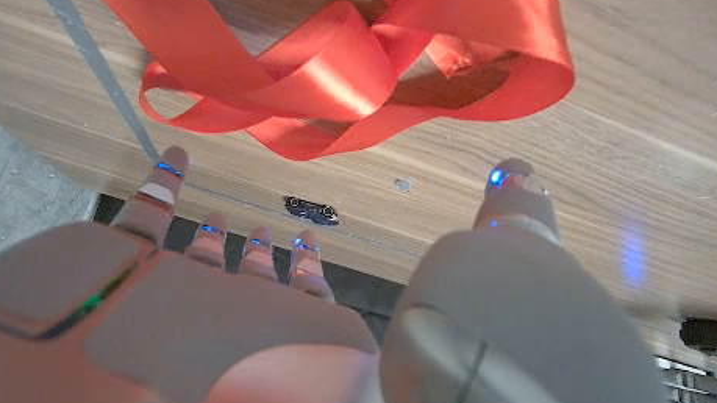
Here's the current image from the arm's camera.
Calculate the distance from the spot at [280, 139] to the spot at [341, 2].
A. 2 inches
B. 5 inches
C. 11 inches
B
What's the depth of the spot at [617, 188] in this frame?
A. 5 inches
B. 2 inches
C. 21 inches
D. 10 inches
D
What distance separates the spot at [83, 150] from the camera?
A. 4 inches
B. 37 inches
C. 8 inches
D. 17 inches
D
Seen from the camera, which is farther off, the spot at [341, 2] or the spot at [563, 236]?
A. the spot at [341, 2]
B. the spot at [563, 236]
B
